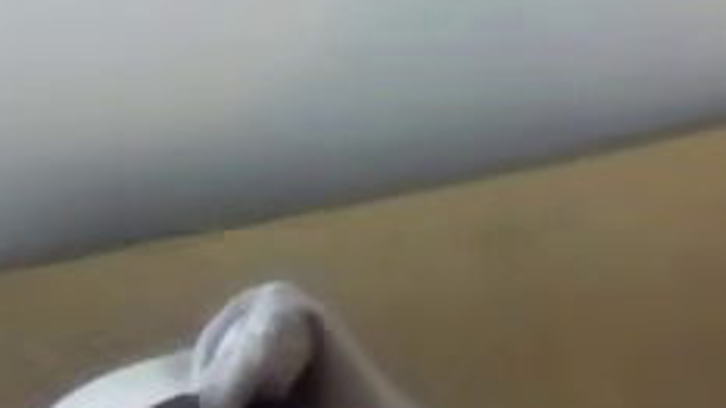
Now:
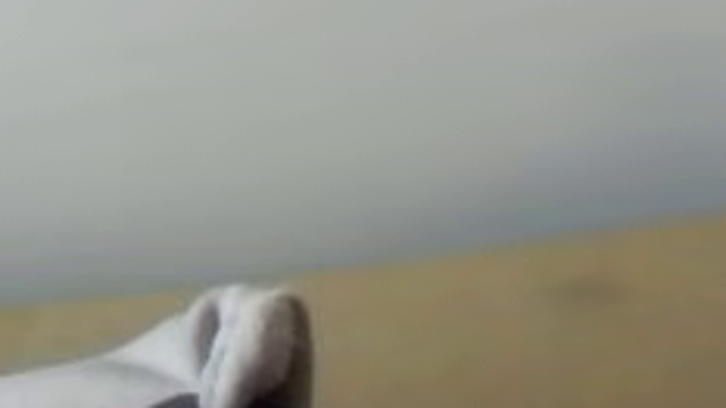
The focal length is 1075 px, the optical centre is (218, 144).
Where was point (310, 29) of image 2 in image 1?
[228, 16]
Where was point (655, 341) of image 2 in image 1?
[567, 285]
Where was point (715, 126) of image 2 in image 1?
[612, 59]
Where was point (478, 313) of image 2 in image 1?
[409, 259]
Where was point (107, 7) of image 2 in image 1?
[35, 16]
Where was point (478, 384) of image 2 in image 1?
[416, 334]
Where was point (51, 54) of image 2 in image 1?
out of view
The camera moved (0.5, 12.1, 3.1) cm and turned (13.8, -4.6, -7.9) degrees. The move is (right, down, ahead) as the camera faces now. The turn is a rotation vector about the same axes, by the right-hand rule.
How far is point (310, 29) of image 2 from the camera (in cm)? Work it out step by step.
Same point in image 1: (228, 16)
Lens distortion: small
With the camera's turn undone = (228, 16) rotated by (-13.8, 4.6, 7.9) degrees = (314, 284)
Disparity in y = 284 - 29 = 255 px
Pixels from centre = 284 - 144 = 140 px
Depth = (focal length * move down - pixels from centre * move ahead) / disparity = (1075 * 12.1 - 140 * 3.1) / 255 = (13007.5 - 434) / 255 = 12573.5 / 255 = 49.3 cm
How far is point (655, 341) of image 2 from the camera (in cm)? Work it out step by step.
Same point in image 1: (567, 285)
Lens distortion: too large to triangulate
Depth: about 40.0 cm
